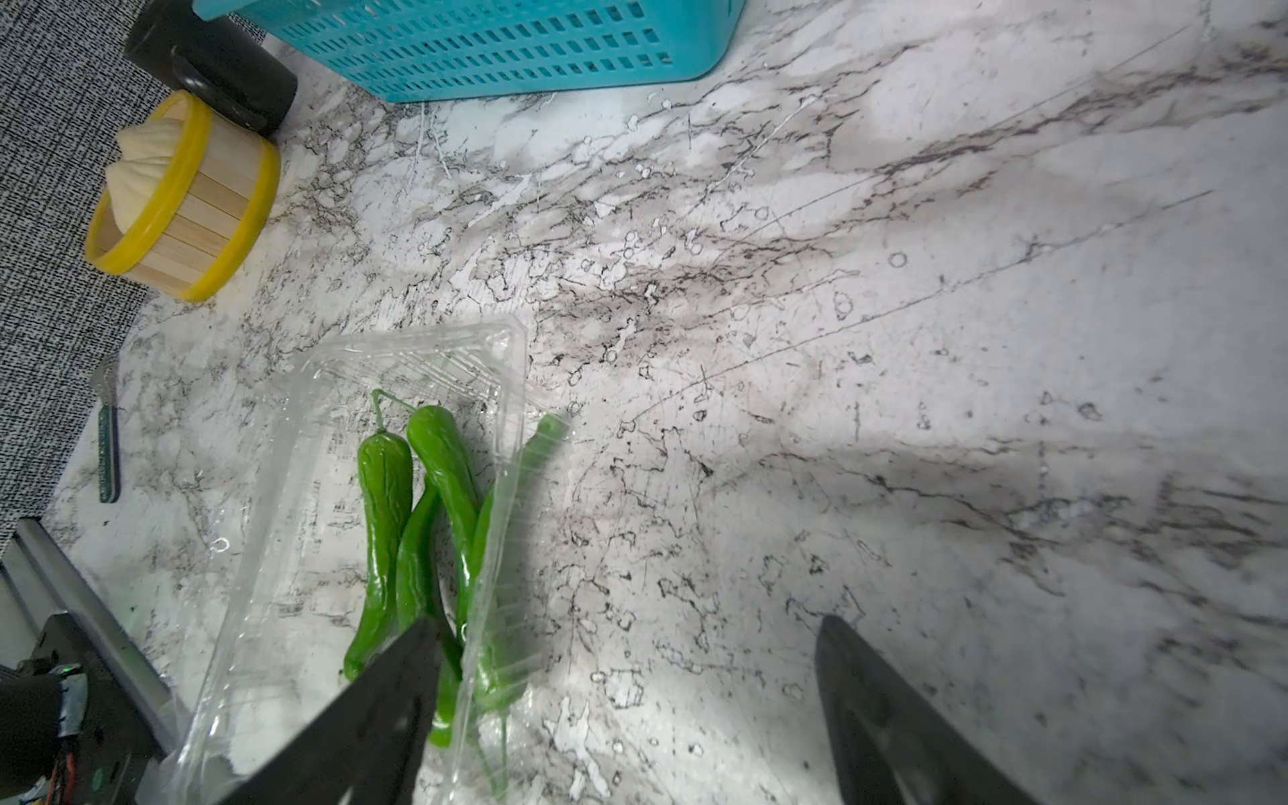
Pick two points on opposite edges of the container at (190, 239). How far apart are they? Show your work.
True span ≈ 15.1 cm
Edges: (139, 282), (234, 125)
Apparent span = √((234 - 139)² + (282 - 125)²) = 184 px
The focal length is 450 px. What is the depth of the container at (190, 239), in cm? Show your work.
Depth = focal length × true span / apparent span = 450 × 15.1 / 184 = 36.9 cm
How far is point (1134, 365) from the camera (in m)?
0.12
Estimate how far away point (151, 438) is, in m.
0.39
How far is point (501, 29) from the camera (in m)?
0.22
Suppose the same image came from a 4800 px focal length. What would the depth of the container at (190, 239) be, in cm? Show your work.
Depth = focal length × true span / apparent span = 4800 × 15.1 / 184 = 393.9 cm
